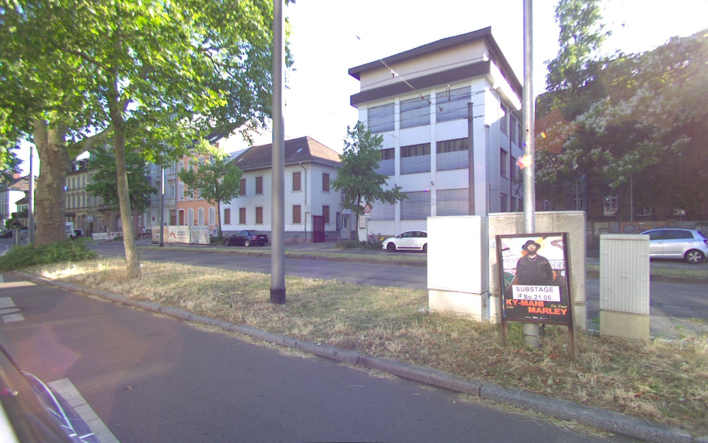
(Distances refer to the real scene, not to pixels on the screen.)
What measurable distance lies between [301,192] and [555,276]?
112ft

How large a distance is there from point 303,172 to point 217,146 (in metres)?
14.7

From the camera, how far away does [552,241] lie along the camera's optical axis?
142 inches

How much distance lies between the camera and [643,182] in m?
26.3

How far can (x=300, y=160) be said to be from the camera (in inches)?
1432

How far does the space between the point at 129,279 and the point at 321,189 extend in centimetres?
2895

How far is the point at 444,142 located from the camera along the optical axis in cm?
2873

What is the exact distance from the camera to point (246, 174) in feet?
137

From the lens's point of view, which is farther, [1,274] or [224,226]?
[224,226]

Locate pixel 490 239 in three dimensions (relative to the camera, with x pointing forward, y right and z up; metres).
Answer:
(4.89, 1.88, -0.25)

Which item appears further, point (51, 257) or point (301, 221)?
point (301, 221)

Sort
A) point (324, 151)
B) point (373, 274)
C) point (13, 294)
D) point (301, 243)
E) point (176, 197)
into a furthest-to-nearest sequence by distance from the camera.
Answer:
point (176, 197) → point (324, 151) → point (301, 243) → point (373, 274) → point (13, 294)

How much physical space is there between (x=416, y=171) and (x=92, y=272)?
23.8 metres

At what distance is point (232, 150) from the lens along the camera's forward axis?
46.4 metres

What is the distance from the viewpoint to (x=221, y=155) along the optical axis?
37.0m

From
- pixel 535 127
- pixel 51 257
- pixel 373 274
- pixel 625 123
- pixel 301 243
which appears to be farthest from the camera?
pixel 301 243

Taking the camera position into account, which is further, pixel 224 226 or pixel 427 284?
pixel 224 226

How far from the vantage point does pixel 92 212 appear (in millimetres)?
65201

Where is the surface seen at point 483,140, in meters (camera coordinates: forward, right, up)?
(26.65, 9.76, 5.61)

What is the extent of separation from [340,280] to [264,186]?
3093cm

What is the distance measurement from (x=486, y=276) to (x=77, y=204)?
3320 inches

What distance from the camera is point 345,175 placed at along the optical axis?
2653 cm

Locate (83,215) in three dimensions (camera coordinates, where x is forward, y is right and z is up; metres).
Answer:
(68.22, -49.05, 0.79)
